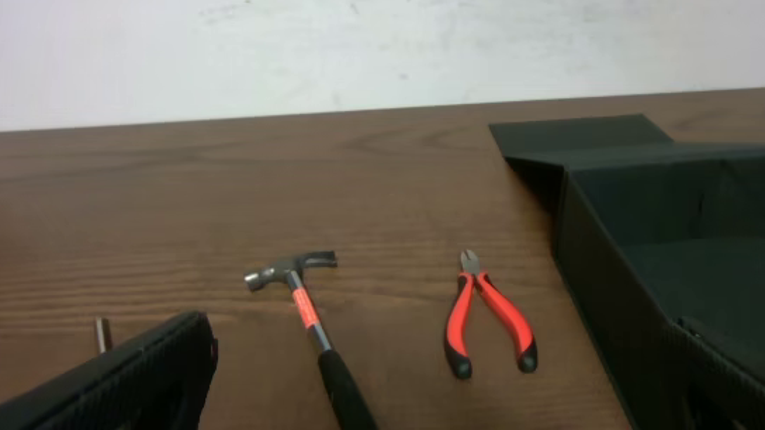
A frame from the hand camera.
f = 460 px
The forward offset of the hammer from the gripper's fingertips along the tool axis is 21 centimeters.
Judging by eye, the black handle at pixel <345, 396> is 25 centimeters from the camera.
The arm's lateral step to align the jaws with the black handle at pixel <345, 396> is 5 centimeters to the left.
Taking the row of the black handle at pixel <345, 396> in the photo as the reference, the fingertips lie above it.
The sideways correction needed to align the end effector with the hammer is 11 centimeters to the left.
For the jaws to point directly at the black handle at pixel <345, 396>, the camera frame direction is down.
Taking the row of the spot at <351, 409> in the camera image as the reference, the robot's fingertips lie above it.
